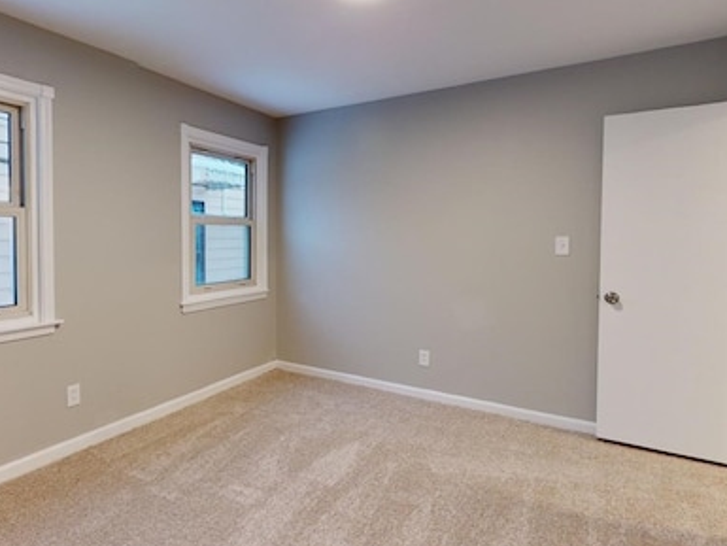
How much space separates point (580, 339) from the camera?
3343 millimetres

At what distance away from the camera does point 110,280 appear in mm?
2736

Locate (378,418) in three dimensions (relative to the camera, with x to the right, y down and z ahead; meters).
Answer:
(0.07, 0.99, 3.38)

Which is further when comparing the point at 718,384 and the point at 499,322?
the point at 499,322

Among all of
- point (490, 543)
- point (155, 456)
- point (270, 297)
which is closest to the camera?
point (490, 543)

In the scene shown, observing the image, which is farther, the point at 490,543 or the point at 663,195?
the point at 663,195

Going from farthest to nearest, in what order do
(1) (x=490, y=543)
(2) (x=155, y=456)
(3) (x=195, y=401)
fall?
(3) (x=195, y=401)
(2) (x=155, y=456)
(1) (x=490, y=543)

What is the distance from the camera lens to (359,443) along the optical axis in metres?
2.97

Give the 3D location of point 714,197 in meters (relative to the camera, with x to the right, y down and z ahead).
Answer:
(1.83, -0.41, 2.86)

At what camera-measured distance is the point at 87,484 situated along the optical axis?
226 cm

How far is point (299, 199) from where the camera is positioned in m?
4.19

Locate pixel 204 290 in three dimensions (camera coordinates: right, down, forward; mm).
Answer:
(-1260, 132, 3605)

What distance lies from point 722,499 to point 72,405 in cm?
334

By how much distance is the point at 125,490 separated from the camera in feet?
7.35

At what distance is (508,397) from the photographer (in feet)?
11.7

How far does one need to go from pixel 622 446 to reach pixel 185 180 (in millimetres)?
3249

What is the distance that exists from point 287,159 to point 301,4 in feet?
6.87

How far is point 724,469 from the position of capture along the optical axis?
2938 millimetres

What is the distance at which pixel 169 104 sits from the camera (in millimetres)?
3079

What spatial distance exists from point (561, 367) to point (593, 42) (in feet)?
6.52

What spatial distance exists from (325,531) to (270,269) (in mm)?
2589

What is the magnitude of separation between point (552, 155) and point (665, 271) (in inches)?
37.0

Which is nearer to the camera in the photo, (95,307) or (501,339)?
(95,307)
